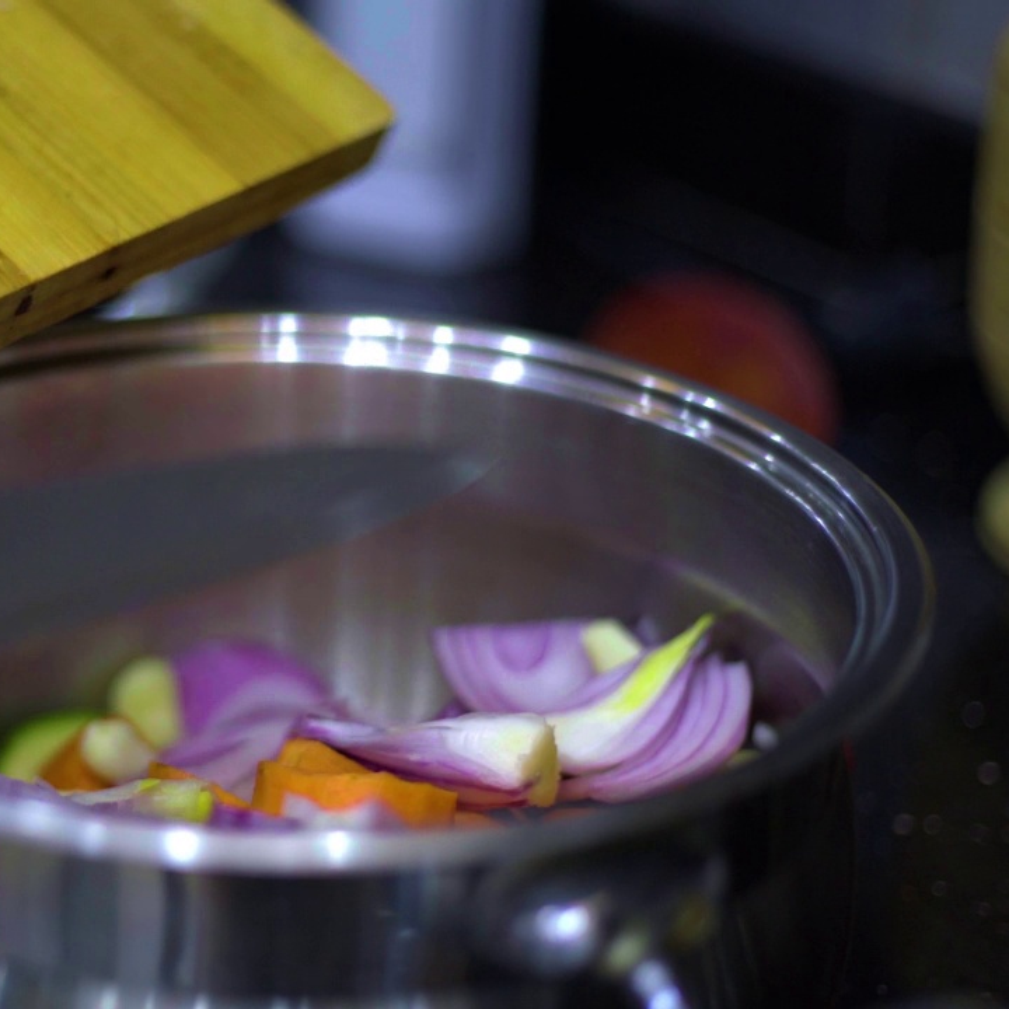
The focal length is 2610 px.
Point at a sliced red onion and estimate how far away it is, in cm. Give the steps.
Location: (456, 751)
Endpoints: (296, 732), (558, 765)
Apparent size = sqrt((558 - 296)^2 + (765 - 732)^2) = 264 px
Actual size ≈ 5.0 cm
Distance from the camera = focal length * actual size / apparent size = 2610 * 5.0 / 264 = 49.4 cm
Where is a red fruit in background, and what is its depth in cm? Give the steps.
Location: (725, 345)
Endpoints: (611, 299), (835, 391)
Apparent size = sqrt((835 - 611)^2 + (391 - 299)^2) = 242 px
Actual size ≈ 7.5 cm
Distance from the camera = focal length * actual size / apparent size = 2610 * 7.5 / 242 = 80.9 cm
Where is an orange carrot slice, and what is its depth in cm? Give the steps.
Location: (353, 792)
Endpoints: (257, 781), (454, 805)
Apparent size = sqrt((454 - 257)^2 + (805 - 781)^2) = 198 px
Actual size ≈ 3.6 cm
Distance from the camera = focal length * actual size / apparent size = 2610 * 3.6 / 198 = 47.5 cm
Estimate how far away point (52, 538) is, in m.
0.499
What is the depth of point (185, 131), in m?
0.515
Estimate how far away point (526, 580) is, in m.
0.557
